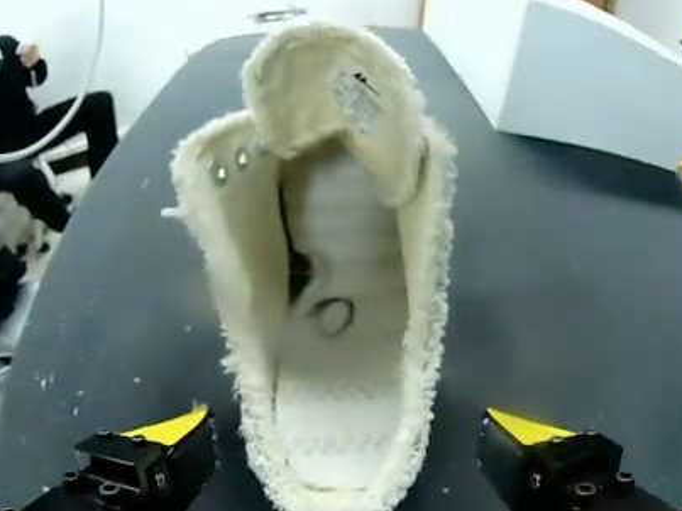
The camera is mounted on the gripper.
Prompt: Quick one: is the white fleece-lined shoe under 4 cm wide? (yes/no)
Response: No

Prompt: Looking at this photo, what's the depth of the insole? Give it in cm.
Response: About 15.6 cm

